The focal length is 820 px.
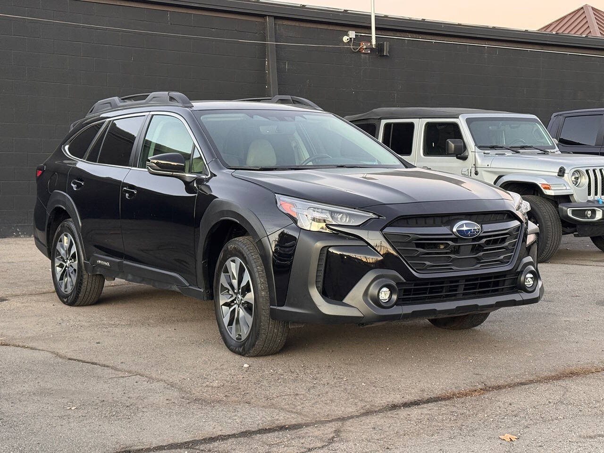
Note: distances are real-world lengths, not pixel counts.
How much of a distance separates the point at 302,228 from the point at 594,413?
191 centimetres

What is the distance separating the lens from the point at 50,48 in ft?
45.1

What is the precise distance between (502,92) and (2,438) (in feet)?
53.3

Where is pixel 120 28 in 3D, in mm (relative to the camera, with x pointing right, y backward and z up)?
(-3178, -14383, 3467)

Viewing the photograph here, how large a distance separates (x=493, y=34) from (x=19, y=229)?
1100cm

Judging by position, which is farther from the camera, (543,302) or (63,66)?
(63,66)

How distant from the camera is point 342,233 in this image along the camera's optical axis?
491 centimetres

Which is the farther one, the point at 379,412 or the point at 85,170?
the point at 85,170

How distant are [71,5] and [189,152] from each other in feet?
29.5

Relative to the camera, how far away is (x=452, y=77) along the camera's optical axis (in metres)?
17.9

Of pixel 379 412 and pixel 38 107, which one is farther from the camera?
pixel 38 107

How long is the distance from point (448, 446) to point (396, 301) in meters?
1.24

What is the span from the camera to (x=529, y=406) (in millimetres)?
4398

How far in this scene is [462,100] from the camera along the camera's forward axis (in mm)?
18016

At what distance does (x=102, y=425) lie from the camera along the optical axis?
416 centimetres

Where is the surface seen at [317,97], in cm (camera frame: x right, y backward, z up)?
(31, -1638, 256)

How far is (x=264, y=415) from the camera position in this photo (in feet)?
14.1

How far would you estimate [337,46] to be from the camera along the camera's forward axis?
1662 cm

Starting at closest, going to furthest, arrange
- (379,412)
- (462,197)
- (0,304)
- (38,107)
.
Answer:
(379,412) → (462,197) → (0,304) → (38,107)

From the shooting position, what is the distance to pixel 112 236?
673 cm

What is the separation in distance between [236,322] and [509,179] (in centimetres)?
591

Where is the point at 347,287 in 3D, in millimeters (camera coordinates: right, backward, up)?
(270, -4887, -360)

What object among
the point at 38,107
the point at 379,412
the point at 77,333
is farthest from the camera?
the point at 38,107
